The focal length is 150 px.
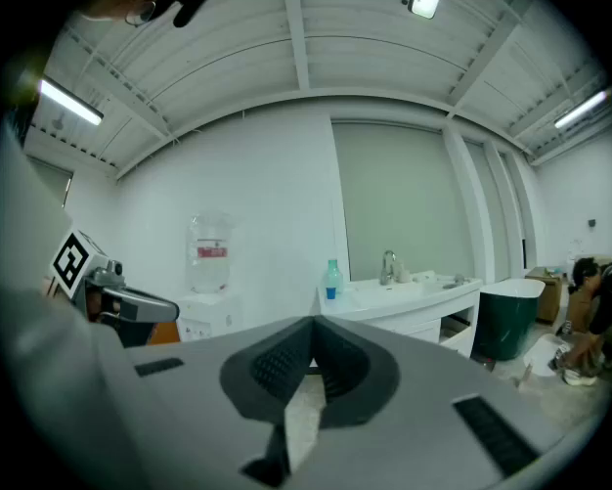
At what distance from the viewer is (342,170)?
1324 mm

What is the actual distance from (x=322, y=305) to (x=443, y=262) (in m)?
1.405

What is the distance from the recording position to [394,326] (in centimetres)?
58.6

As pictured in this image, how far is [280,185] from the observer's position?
1.211 metres

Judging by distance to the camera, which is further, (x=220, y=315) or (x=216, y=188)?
(x=216, y=188)

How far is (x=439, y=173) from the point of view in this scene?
1247 millimetres

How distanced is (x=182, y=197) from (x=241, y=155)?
81.8cm

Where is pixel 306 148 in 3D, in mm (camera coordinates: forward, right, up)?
(1221, -1, 900)

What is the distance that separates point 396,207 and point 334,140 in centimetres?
95.9

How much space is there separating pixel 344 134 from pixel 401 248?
1351 millimetres

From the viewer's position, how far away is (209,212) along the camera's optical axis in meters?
0.744

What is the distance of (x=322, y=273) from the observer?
3.674 ft

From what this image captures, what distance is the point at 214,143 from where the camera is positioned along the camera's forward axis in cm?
134.5

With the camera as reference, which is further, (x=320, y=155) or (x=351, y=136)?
(x=351, y=136)

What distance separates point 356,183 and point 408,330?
1.249 metres

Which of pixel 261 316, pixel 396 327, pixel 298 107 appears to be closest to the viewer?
pixel 396 327

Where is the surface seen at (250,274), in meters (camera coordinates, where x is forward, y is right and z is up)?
(1.174, -0.459, -0.244)

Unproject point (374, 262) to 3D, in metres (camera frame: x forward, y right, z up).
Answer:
(1.226, 0.611, -0.158)

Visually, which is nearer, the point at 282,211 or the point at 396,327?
the point at 396,327

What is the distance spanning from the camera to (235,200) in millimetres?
1244

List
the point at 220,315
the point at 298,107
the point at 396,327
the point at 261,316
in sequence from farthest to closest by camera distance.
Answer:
the point at 298,107
the point at 261,316
the point at 220,315
the point at 396,327

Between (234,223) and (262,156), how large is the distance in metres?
0.775

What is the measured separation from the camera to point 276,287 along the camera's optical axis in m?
1.145
